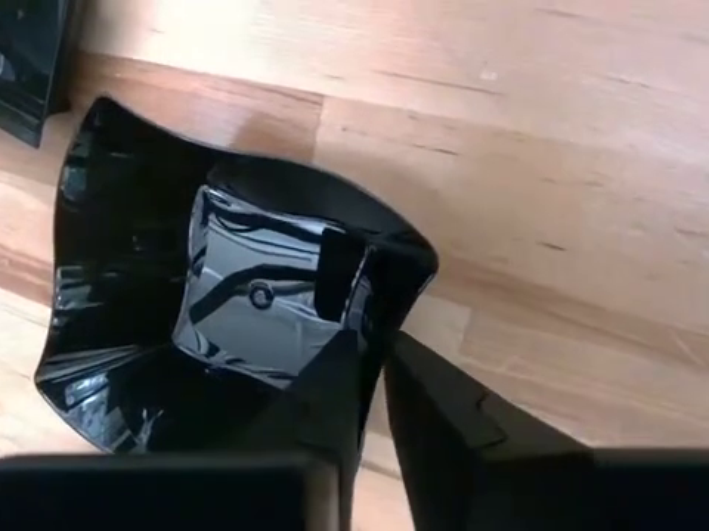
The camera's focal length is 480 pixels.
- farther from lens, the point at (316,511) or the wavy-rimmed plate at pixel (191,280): the wavy-rimmed plate at pixel (191,280)
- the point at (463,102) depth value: 11.5 cm
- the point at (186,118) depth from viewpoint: 13.7 cm
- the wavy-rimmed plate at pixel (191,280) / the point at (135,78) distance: 6.3 cm
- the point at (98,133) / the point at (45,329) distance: 10.1 cm
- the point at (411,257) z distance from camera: 10.2 cm
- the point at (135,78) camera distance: 14.0 cm
